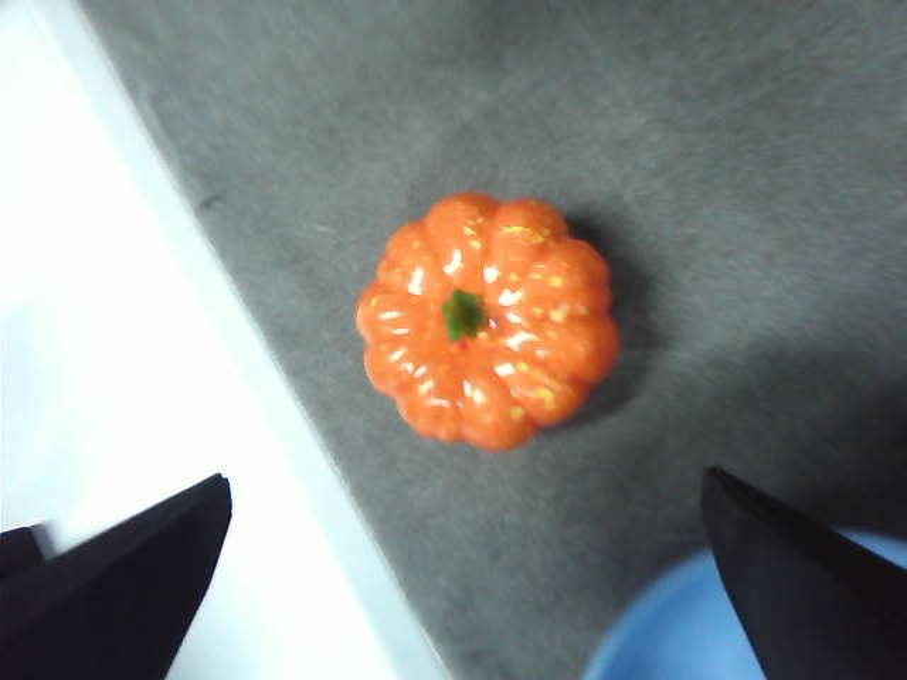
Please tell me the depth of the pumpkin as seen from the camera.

The depth is 18.9 cm.

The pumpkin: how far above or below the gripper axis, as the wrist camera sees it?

0.9 cm up in the wrist view.

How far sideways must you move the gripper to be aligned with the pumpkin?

Close to 0.5 cm to the right.

